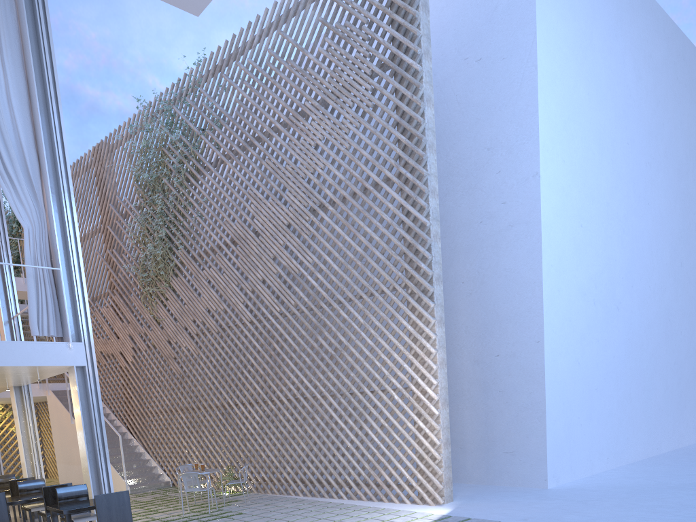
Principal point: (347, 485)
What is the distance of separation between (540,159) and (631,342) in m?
2.22

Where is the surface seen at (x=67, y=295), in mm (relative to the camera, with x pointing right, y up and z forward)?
(-1998, 1358, 3985)

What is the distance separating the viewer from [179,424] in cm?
653

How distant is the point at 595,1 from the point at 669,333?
329 cm

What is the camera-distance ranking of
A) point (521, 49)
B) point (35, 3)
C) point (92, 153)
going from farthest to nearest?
point (92, 153)
point (521, 49)
point (35, 3)

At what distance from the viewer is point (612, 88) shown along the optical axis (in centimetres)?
509

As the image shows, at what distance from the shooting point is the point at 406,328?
4285mm

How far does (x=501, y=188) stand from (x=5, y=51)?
3.66 metres

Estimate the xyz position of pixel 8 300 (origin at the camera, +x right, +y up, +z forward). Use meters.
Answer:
(-3.21, 1.75, 5.30)

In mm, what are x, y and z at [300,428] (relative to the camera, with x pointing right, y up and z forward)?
(-435, 527, 5146)

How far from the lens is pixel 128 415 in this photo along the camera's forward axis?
729 cm

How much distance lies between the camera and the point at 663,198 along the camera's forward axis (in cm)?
606

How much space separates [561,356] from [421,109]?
2.16m

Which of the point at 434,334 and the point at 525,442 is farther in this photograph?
the point at 525,442

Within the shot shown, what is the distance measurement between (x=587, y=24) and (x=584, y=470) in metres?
3.78

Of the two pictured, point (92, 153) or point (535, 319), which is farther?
point (92, 153)

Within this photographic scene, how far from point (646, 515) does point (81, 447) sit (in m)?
3.89

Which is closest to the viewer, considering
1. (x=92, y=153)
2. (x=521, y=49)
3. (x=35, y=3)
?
(x=35, y=3)

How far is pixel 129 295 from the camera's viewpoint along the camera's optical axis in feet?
21.9

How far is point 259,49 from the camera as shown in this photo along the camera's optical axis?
15.8ft

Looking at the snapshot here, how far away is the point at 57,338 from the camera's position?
4070 millimetres

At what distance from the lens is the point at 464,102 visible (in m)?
4.72

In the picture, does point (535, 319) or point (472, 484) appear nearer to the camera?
point (535, 319)
